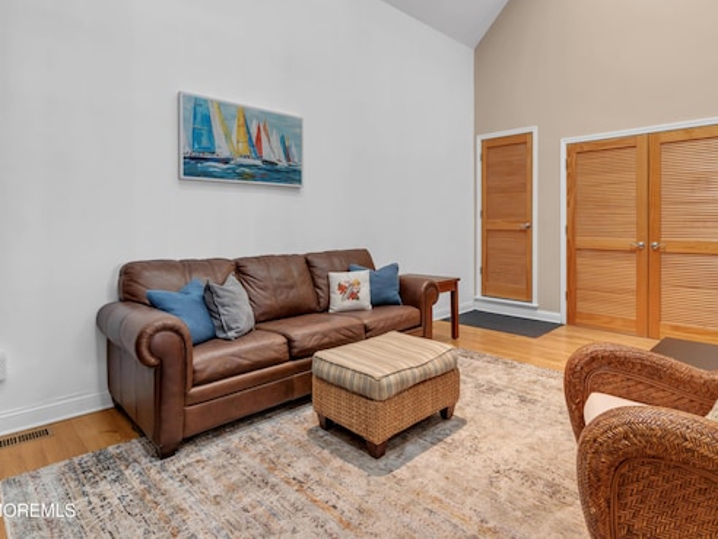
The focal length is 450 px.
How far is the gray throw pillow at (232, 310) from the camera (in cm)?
267.4
